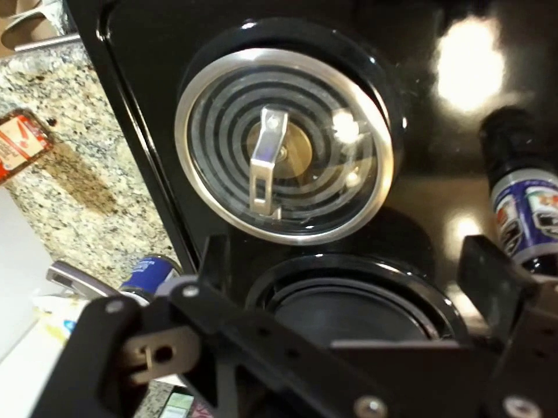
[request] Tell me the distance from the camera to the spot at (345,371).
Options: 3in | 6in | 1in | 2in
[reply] 3in
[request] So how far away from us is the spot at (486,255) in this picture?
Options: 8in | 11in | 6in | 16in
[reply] 6in
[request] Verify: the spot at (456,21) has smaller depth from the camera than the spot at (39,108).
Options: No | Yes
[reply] Yes
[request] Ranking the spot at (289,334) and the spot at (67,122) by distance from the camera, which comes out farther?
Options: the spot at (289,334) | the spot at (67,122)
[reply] the spot at (67,122)
